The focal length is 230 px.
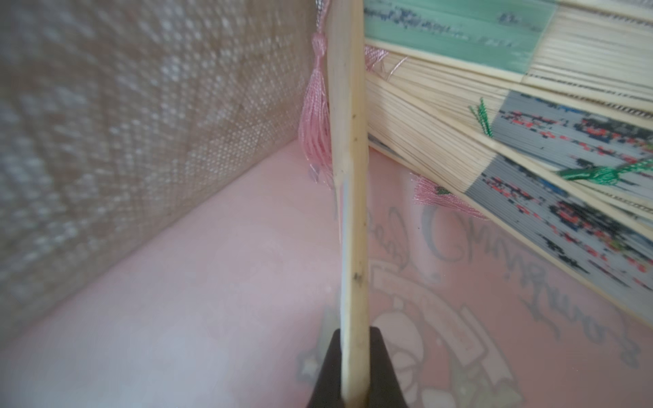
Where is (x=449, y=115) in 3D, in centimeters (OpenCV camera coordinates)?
(7.2, -5.3, 14.0)

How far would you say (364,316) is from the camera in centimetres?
6.9

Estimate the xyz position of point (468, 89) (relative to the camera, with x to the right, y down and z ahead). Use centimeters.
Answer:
(7.7, -6.2, 12.8)

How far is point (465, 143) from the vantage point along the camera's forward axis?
0.14 metres

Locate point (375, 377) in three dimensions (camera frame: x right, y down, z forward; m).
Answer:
(0.013, 0.046, 0.066)

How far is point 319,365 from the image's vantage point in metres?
0.15

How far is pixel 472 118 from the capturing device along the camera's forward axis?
135mm

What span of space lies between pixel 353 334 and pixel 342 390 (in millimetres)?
14

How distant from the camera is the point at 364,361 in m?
0.07

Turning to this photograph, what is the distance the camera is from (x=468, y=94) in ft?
0.42

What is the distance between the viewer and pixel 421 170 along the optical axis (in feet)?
0.54

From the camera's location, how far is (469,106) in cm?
13.2

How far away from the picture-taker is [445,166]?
0.15 m

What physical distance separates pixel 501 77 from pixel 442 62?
0.03 metres
